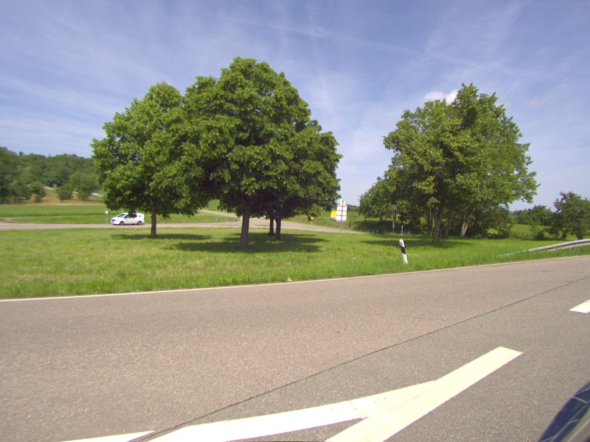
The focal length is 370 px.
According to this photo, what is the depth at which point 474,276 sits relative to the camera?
396 inches

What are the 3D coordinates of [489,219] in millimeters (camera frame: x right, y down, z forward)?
(35740, -331, 68055)

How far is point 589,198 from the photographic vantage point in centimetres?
5705

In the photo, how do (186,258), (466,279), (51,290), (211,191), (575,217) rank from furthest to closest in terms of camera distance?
(575,217) → (211,191) → (186,258) → (466,279) → (51,290)

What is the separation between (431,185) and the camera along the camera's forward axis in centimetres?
2445

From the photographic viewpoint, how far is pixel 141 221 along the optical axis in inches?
2345

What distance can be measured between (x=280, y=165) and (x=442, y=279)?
9904 mm

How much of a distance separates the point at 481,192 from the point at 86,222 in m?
53.2

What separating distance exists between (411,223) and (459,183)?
54.8 m

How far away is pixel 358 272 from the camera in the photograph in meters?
10.6

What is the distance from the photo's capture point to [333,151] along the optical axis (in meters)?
20.5

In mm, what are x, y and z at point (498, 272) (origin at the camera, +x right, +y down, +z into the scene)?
(5978, 1452, 10860)

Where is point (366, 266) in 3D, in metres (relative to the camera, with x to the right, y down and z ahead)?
(2.07, 1.28, 10.71)

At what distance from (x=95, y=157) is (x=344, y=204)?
4172cm

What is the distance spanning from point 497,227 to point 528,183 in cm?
2806

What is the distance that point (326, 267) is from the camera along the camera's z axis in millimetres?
10540

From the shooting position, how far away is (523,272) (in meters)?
10.9

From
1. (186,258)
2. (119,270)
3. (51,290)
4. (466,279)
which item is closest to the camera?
(51,290)

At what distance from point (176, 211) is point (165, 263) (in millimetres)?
18668

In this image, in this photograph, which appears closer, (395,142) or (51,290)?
(51,290)

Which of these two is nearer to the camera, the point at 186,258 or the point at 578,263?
the point at 578,263

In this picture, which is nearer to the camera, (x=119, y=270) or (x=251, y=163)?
(x=119, y=270)

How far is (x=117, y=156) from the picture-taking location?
3065 centimetres
